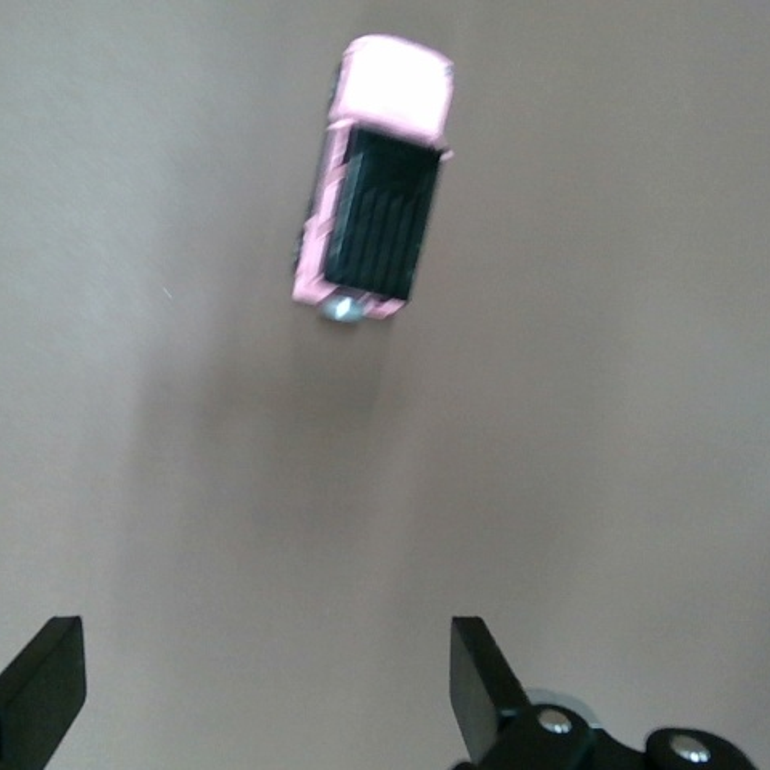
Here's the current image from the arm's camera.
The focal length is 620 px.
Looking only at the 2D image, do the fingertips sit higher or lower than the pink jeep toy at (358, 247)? lower
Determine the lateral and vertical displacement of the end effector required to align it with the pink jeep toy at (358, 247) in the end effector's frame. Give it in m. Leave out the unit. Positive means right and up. [0.032, 0.114]
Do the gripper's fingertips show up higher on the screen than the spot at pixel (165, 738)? yes
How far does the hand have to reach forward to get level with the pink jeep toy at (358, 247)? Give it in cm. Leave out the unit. 11.2
